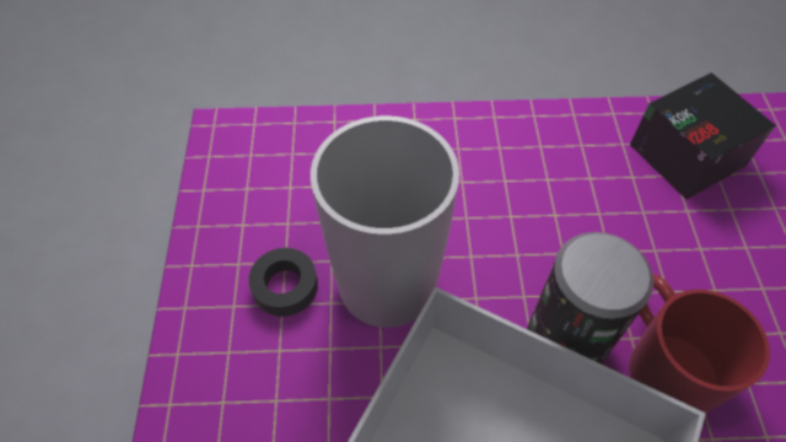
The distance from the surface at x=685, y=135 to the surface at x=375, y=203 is 11.4 inches.
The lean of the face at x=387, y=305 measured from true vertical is 3°.
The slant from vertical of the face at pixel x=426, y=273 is 3°.
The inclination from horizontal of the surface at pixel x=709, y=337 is 87°.
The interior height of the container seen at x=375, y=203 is 6.2 inches.
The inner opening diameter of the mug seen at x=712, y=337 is 2.8 inches.
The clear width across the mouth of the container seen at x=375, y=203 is 3.6 inches.
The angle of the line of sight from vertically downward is 33°.
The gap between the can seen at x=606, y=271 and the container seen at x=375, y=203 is 3.0 inches.
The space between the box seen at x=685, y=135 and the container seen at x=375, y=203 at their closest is 9.6 inches.
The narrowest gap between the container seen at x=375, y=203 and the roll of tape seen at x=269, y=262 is 0.7 inches.
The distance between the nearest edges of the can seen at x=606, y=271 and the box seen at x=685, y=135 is 6.5 inches.
